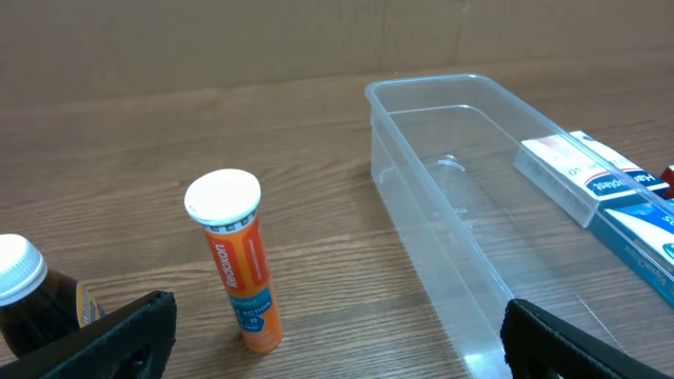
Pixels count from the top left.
(1) How far does the hand have to reach forward to get level with the orange tube at (237, 258), in centimeters? Digits only.
Solution: 6.3
(2) Measured only along the gripper's pointing direction, how far away from the fingertips is the dark bottle at (25, 295), in centimeters? Digits only.
Solution: 5.2
(3) Would lining up on the orange tube at (237, 258) mean heading right?
Solution: no
(4) Sideways adjustment for the dark bottle at (25, 295), in centimeters?
Solution: 14.8 to the left
